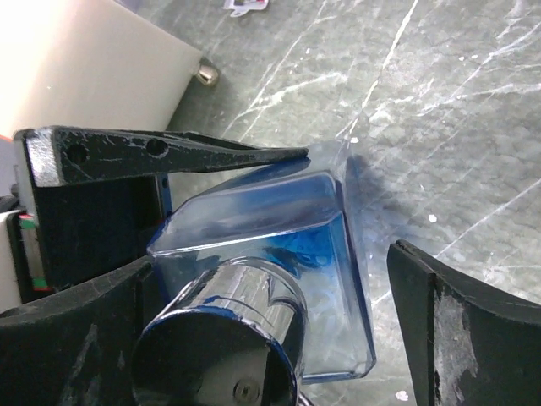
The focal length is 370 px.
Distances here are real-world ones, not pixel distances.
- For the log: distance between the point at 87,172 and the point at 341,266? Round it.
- It's about 10 centimeters.
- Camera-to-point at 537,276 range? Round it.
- It's 26 centimeters away.
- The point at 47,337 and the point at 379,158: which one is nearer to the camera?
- Closer: the point at 47,337
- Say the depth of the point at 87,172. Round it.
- The depth is 15 centimeters.
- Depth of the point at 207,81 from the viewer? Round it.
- 50 centimeters from the camera.
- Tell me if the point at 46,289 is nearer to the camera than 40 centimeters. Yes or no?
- yes
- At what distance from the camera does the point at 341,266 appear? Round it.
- It's about 12 centimeters away.
